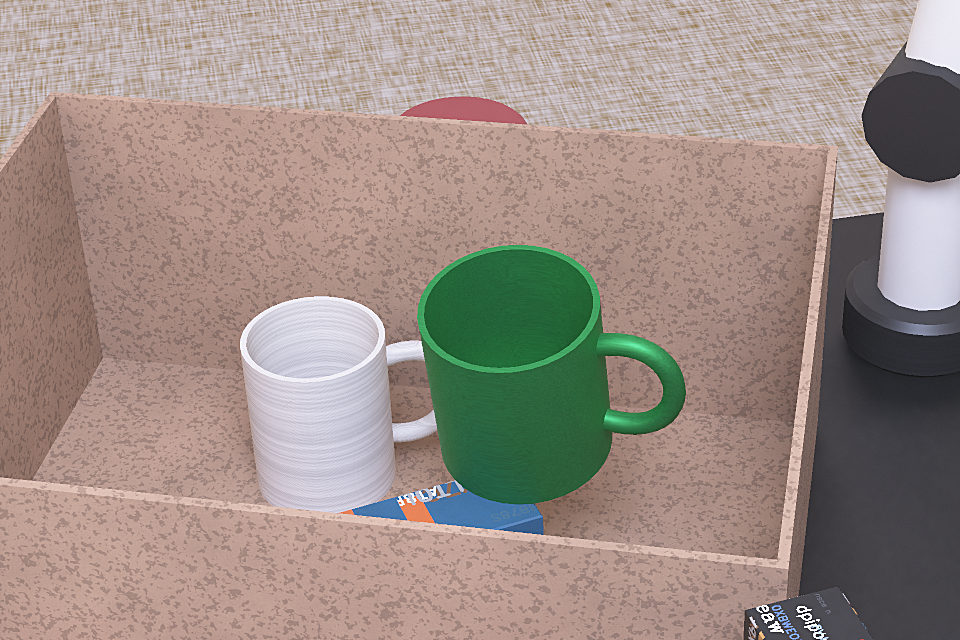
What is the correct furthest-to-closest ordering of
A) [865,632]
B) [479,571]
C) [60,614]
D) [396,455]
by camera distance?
[396,455], [60,614], [479,571], [865,632]

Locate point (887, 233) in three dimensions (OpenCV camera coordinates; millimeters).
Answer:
(217, -46, 1091)

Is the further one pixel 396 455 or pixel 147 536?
pixel 396 455

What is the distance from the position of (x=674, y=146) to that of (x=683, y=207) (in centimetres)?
3.5

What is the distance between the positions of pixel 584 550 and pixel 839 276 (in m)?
0.476

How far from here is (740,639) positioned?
30.24 inches

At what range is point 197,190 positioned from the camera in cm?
106.6

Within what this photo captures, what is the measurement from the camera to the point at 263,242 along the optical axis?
1077mm

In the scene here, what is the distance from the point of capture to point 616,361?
1.077 meters

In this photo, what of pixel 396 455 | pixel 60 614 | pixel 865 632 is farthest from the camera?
pixel 396 455

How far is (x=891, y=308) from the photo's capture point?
3.614 feet

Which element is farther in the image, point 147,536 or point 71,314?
point 71,314

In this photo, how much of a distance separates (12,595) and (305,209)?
0.299 m

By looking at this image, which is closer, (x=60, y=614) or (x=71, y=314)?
(x=60, y=614)

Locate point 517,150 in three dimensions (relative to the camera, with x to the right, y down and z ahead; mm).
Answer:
(19, -84, 1013)

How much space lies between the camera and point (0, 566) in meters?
0.826

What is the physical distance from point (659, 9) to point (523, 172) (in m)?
2.493

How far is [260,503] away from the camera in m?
1.040

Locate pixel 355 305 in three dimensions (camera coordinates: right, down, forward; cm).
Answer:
(-6.2, -0.7, 102.8)

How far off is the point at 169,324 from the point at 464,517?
283 mm

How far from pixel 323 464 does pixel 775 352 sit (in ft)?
0.785

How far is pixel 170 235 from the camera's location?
3.567 feet

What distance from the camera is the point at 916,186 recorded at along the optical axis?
1.058m
